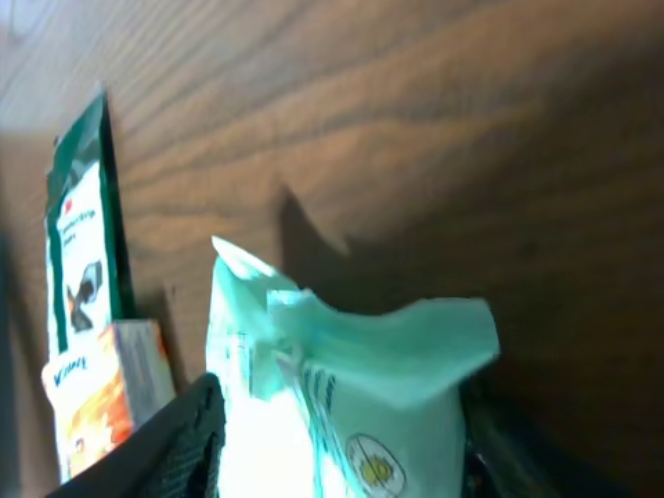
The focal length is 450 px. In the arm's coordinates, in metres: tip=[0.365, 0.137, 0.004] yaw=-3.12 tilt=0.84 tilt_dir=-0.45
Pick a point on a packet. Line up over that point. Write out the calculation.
Packet: at (365, 361)
Going straight down, the gripper lands at: (332, 411)
Error right in the image: about 0.006 m
Error up in the image: about 0.012 m
Image right, in the arm's axes = (cos(yaw), sin(yaw)) = (cos(-3.12), sin(-3.12)) = (-1.000, -0.022)
Image up, in the arm's axes = (-sin(yaw), cos(yaw)) = (0.022, -1.000)
Move = error right * image right + error up * image up = 0.006 * (-1.000, -0.022) + 0.012 * (0.022, -1.000) = (-0.006, -0.012) m
Target = tip + move = (0.365, 0.137) + (-0.006, -0.012) = (0.359, 0.125) m
Length of the move = sqrt((-0.006)^2 + (-0.012)^2) = 0.013 m
Already lined up (within 0.02 m)? 0.013 < 0.02, so yes
